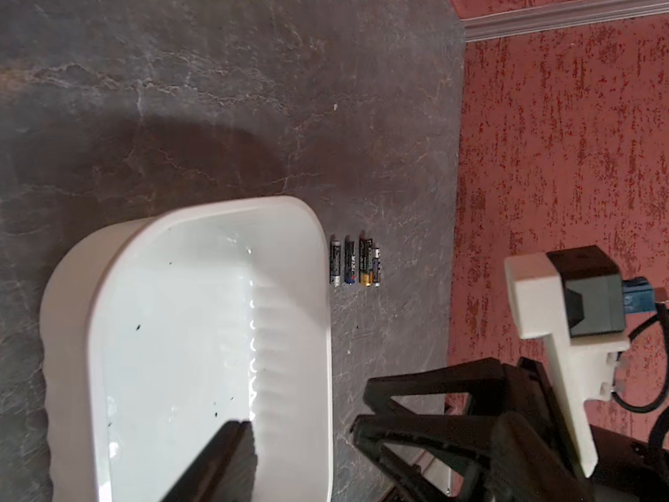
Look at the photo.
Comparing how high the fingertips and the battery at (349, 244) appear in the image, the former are lower.
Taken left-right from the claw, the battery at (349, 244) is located 2.4 cm to the left.
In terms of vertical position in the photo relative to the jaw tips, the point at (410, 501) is further down.
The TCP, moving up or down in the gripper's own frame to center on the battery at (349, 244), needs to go 15.6 cm down.
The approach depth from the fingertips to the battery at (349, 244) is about 31.9 cm.
